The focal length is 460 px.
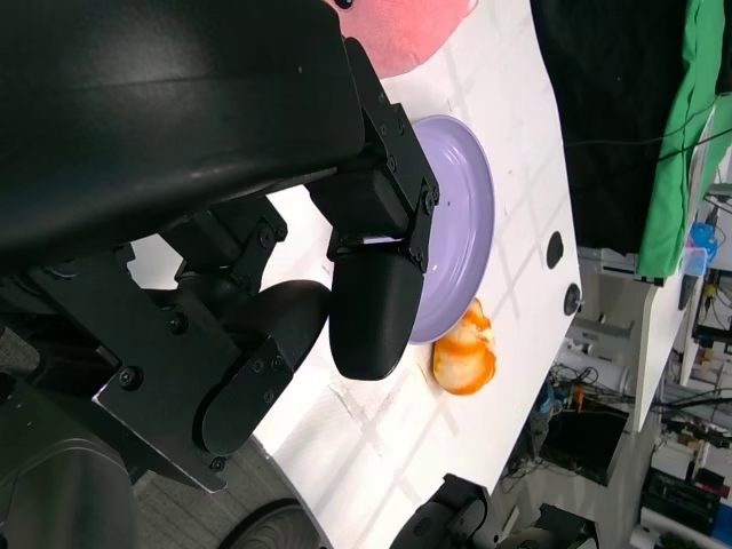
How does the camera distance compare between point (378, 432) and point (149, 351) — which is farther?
point (378, 432)

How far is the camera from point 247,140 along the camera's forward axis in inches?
2.71

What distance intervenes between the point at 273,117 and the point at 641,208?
1.015 meters

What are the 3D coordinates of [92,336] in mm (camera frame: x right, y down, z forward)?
(-44, 10, 71)

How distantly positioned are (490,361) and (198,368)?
0.416 m

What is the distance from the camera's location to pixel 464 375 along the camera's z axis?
449 millimetres

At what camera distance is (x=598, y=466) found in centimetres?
237.8

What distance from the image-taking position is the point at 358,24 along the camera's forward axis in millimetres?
220

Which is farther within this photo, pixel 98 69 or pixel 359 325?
pixel 359 325

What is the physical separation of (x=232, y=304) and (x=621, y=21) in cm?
86.0

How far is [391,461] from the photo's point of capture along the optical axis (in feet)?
1.503

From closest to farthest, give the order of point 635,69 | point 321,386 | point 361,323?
point 361,323 < point 321,386 < point 635,69

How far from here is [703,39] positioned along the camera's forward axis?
2.502 feet

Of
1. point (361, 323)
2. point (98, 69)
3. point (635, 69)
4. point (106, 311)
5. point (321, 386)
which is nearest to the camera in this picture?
point (98, 69)

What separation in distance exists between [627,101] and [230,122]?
2.972 ft

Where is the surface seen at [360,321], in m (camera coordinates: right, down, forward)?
(-0.003, 0.013, 0.124)

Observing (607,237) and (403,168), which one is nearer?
(403,168)

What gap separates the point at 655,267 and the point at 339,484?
2.904ft

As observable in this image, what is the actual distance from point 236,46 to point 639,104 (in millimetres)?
908

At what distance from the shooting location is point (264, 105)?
7.1 cm

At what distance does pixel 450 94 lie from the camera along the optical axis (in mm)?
419

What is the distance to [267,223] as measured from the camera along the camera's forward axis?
12.8 cm

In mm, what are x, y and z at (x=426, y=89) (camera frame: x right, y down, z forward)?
(47, -160, 391)
